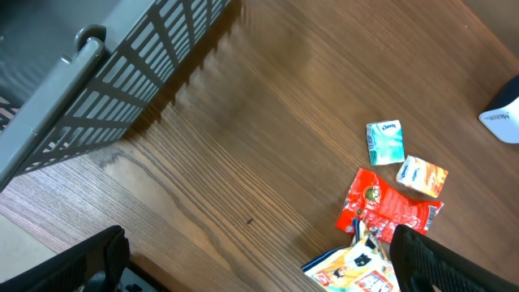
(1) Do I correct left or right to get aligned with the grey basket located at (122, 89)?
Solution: I'd say left.
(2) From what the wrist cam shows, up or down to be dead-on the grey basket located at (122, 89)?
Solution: Up, toward the grey basket located at (122, 89).
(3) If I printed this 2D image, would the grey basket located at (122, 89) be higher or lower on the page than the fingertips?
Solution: In the 2D image, the grey basket located at (122, 89) appears higher than the fingertips.
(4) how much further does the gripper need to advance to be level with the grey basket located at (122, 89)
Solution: Looks like 17.9 cm.
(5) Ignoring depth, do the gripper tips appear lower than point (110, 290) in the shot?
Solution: No.
